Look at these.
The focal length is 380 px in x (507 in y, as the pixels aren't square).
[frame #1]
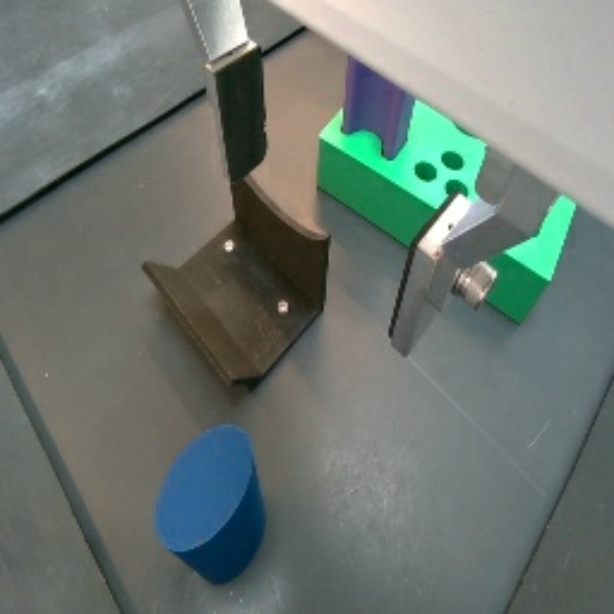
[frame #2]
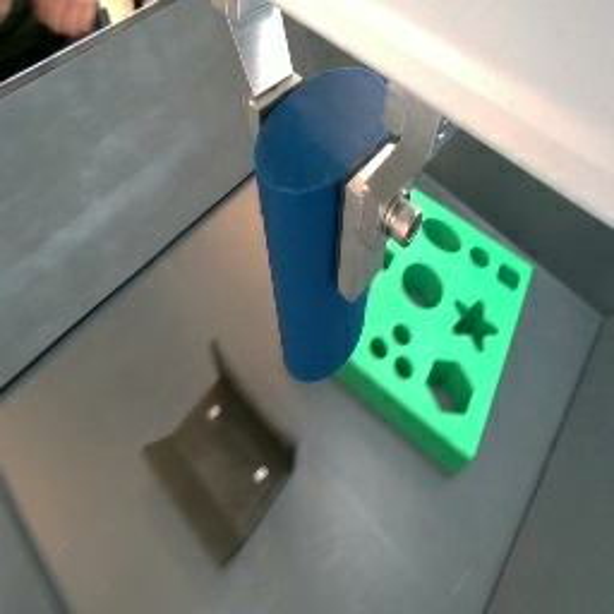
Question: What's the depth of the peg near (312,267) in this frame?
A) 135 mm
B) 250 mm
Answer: A

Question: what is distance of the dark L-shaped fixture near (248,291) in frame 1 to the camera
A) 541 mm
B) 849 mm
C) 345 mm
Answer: C

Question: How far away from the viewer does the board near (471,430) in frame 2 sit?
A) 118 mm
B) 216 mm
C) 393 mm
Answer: C

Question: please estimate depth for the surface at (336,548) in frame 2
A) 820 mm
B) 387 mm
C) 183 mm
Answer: B

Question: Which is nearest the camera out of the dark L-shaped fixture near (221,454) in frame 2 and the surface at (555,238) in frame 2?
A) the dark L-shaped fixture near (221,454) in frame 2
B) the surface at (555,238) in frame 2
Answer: A

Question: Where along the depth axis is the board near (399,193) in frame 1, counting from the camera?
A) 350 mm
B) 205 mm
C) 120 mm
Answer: A

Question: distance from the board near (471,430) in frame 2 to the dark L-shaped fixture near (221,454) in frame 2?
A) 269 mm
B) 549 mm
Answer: A

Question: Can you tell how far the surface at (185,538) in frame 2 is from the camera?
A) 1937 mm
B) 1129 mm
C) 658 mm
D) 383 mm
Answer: D

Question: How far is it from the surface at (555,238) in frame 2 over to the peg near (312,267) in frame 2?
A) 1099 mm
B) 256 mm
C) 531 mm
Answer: C

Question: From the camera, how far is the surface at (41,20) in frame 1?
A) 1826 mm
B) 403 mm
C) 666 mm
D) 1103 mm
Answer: B

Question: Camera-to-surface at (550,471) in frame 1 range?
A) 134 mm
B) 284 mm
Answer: B

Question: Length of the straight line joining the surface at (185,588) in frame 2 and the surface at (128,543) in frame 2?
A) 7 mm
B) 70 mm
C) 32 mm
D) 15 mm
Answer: B

